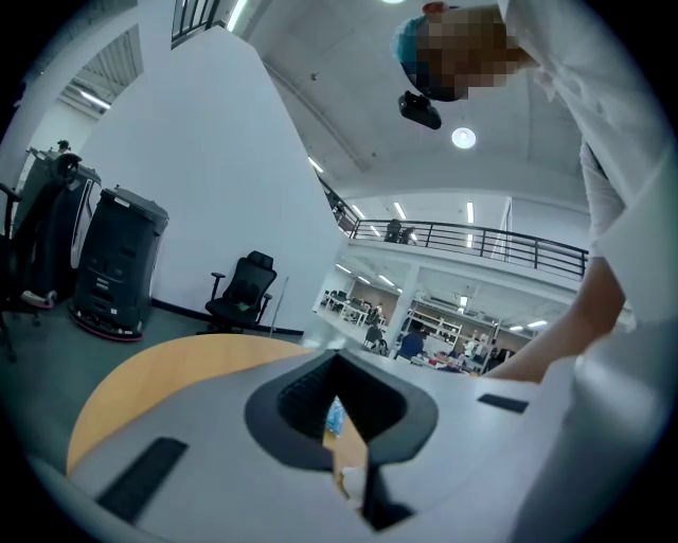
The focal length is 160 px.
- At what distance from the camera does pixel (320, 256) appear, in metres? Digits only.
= 2.54
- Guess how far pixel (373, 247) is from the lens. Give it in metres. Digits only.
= 4.00
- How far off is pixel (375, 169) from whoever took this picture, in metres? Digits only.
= 4.70
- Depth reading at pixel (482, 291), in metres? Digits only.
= 2.99
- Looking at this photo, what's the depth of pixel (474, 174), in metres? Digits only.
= 2.76
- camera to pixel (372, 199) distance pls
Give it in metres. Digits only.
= 5.90
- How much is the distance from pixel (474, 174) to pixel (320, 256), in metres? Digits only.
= 4.06
